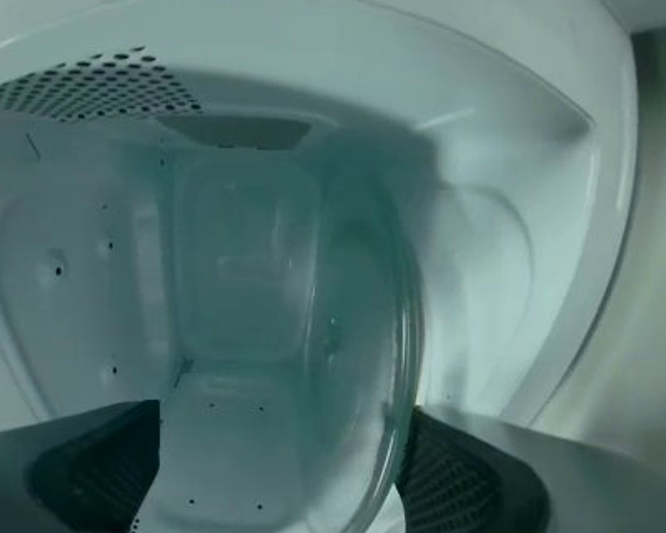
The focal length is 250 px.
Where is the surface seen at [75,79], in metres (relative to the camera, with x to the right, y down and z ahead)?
(-0.063, -0.053, 0.036)

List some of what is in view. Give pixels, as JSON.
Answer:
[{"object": "glass turntable plate", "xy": [363, 358]}]

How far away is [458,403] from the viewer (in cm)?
9.1

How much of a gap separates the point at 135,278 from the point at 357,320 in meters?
0.224

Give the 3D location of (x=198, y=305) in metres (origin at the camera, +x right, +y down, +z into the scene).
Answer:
(-0.179, 0.053, 0.304)

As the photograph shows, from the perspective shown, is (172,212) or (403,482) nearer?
(403,482)

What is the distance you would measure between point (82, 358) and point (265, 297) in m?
0.225

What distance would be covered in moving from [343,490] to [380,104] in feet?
0.731

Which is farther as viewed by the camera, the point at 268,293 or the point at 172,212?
the point at 268,293

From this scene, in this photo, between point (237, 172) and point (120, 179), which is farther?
point (237, 172)

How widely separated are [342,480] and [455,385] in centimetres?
13.9

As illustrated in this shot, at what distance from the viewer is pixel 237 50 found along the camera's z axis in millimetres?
44

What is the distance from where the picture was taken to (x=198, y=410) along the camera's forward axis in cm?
25.6

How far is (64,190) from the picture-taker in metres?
0.103

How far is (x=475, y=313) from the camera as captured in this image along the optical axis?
0.268ft

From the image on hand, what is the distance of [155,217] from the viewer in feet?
0.747

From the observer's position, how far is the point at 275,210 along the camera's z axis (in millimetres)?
294

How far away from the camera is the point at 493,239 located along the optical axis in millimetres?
77
